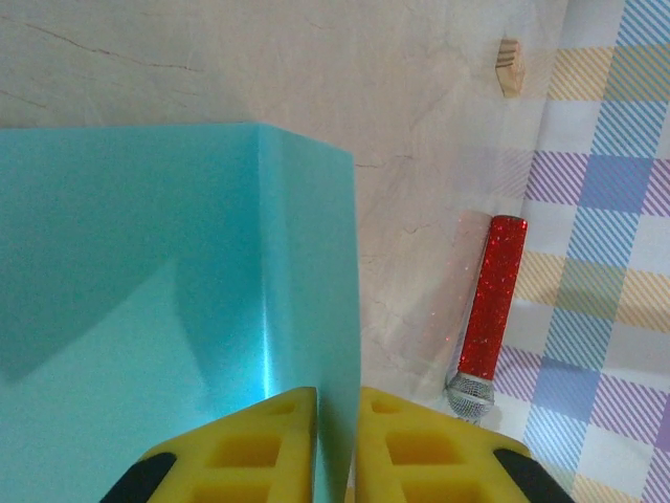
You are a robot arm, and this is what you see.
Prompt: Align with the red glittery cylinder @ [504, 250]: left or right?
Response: right

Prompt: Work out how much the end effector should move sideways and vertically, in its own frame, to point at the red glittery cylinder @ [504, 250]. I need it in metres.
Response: right by 0.198 metres; down by 0.129 metres

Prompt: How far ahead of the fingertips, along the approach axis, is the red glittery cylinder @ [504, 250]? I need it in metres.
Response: 0.349 metres

